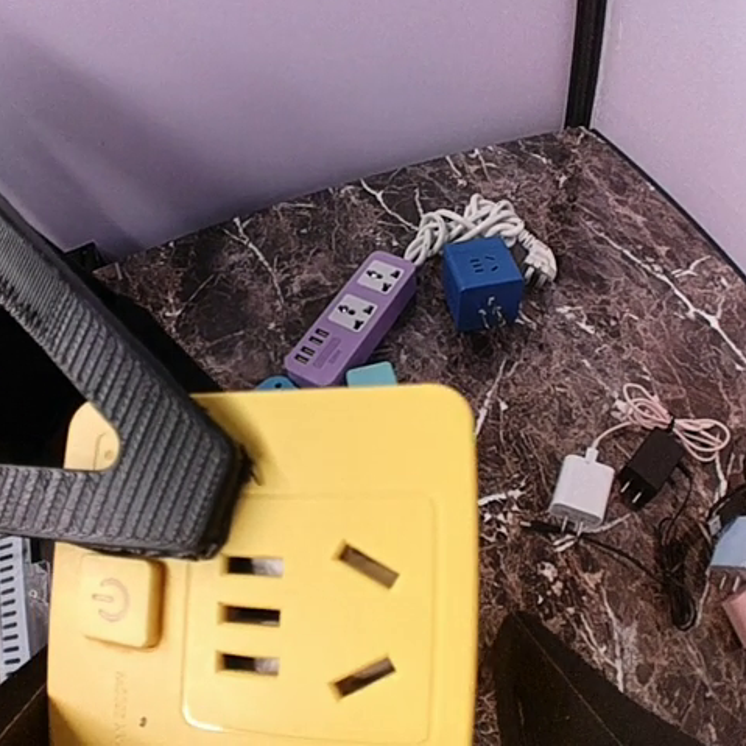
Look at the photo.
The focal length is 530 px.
To slide the purple strip horizontally in the image until it touches the blue block located at 483,288, which way does the purple strip move, right or left?
Right.
Sorting the white charger located at 581,492 and the blue block located at 483,288 by pixel row counted from the top, largest first, which ends up first in the list: the white charger located at 581,492 or the blue block located at 483,288?
The white charger.
If the purple strip is going to bump into the black charger located at 647,466 by moving sideways, it has to move which way in the picture, right or left?
Right.
If a printer prints this photo starting from its bottom edge, which of the blue block located at 483,288 or the power button located at 120,598 gets printed first?
The power button.
Was the camera aimed too far right to have the power button located at 120,598 centred?
Yes.
From the camera's view, which side of the gripper, right or left, is the same side the pale blue adaptor is on?
Right.
